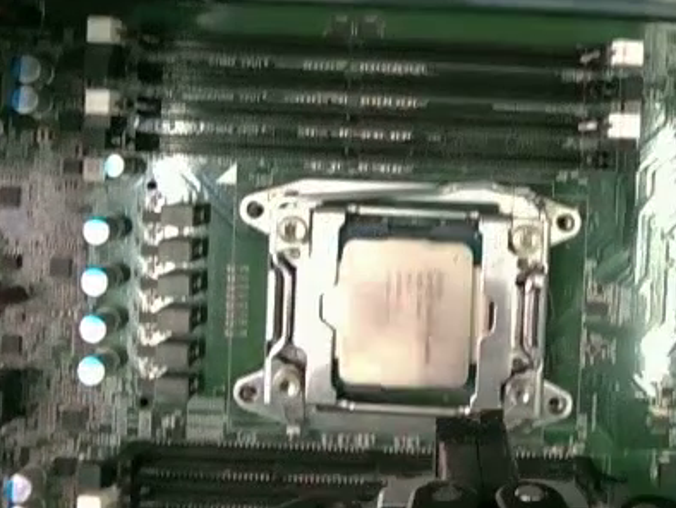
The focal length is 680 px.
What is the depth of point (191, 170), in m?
0.205
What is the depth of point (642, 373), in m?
0.209
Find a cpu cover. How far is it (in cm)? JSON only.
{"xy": [525, 318], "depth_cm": 20.2}
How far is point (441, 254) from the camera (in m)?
0.199
